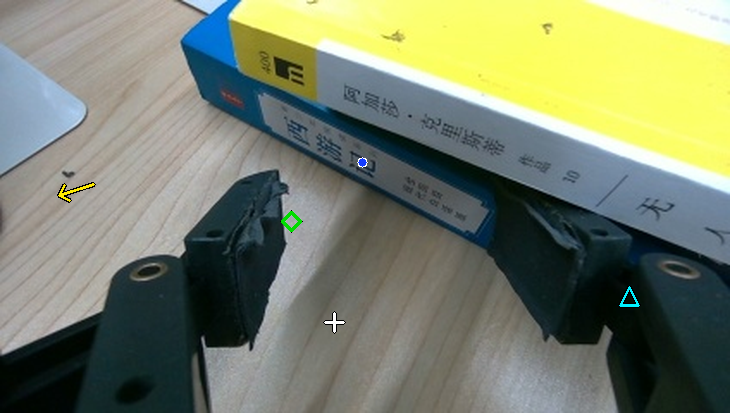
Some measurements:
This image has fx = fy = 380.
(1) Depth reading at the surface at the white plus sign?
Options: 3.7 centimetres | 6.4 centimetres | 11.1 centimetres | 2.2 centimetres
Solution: 11.1 centimetres
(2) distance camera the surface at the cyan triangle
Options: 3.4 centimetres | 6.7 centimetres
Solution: 6.7 centimetres
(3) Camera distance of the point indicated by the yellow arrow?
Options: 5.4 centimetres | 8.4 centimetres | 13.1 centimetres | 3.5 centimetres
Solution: 13.1 centimetres
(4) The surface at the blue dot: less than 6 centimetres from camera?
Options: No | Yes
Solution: No
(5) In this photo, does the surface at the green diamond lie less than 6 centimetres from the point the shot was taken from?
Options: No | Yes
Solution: No
